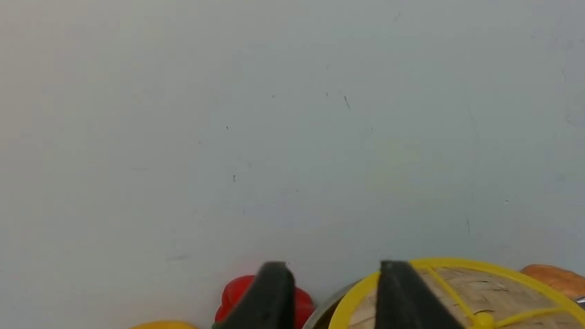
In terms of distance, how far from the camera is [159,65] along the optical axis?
495 mm

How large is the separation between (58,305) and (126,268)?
0.227ft

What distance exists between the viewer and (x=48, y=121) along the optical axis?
0.499 metres

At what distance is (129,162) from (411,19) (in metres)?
0.262

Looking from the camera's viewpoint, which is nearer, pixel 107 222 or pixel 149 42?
pixel 149 42

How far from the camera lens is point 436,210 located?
24.04 inches

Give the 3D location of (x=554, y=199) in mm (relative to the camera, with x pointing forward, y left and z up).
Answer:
(633, -268, -36)

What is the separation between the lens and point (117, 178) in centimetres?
53.2

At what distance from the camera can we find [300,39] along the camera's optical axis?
50.7 centimetres

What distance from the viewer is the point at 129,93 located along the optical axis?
1.643 feet

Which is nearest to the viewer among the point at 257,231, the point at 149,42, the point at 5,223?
the point at 149,42

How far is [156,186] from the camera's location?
542 millimetres

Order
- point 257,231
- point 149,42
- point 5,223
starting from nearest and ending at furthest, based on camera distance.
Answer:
1. point 149,42
2. point 5,223
3. point 257,231

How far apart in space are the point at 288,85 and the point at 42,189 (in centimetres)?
21.7

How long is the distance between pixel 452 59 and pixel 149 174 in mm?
278

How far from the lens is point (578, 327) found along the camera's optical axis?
1.577 feet

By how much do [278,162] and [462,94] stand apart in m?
0.177

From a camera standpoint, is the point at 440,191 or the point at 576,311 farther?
the point at 440,191

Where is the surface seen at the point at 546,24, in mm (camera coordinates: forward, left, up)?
(543, -224, 123)

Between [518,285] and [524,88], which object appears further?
[524,88]

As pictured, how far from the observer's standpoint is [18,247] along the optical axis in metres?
0.543

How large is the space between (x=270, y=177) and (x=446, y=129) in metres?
0.168

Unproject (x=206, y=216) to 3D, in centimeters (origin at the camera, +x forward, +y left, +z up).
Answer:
(56.4, 7.6, -4.6)
